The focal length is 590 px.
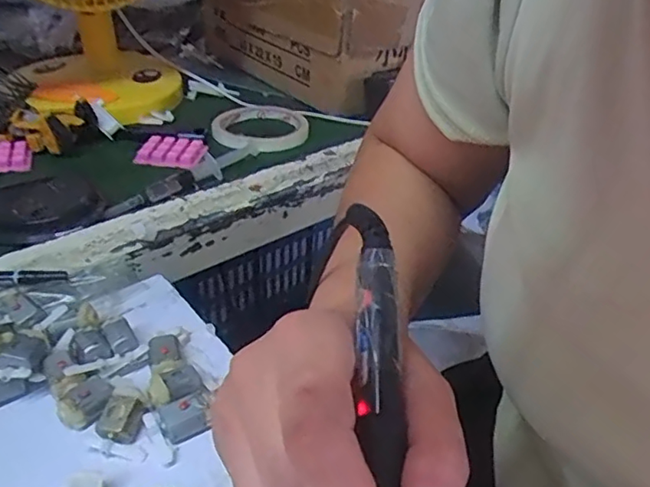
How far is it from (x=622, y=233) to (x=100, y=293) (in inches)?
12.55

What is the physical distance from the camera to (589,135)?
22.0 centimetres

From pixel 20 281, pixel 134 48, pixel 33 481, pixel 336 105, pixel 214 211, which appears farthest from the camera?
pixel 134 48

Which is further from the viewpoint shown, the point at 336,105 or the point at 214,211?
the point at 336,105

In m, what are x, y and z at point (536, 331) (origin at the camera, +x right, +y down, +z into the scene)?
(0.087, 0.036, 0.241)

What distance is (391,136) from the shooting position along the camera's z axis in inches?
15.44

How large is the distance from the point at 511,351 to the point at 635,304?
65mm

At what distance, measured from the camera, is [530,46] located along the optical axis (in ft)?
0.803

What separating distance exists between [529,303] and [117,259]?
29.2cm

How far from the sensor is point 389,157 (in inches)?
15.50

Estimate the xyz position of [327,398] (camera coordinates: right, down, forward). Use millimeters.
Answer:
(1, 45, 171)

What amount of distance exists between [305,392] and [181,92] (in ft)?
1.921

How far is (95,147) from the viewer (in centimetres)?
58.6

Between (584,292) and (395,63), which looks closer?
(584,292)

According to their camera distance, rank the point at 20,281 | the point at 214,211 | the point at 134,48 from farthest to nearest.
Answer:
the point at 134,48 → the point at 214,211 → the point at 20,281

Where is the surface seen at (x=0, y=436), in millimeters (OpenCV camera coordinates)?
(-172, 102, 312)

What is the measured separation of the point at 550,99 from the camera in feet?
0.787

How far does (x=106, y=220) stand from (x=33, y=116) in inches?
7.67

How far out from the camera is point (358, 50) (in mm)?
621

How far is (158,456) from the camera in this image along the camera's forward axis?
11.93 inches

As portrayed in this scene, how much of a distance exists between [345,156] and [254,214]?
0.393 feet

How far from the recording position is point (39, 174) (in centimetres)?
50.2
